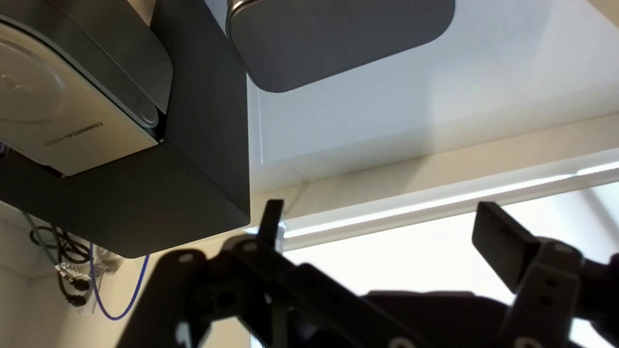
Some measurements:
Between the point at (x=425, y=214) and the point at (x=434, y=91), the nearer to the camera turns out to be the point at (x=434, y=91).
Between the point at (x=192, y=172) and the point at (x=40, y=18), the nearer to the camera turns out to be the point at (x=40, y=18).
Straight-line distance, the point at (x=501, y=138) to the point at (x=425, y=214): 11 in.
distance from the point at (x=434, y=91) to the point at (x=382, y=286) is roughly 18 in
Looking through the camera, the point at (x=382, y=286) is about 34 in away.
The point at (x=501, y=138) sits 37 in from the camera.
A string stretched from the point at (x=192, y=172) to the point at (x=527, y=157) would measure 34 in.
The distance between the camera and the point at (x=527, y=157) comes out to 35 in.
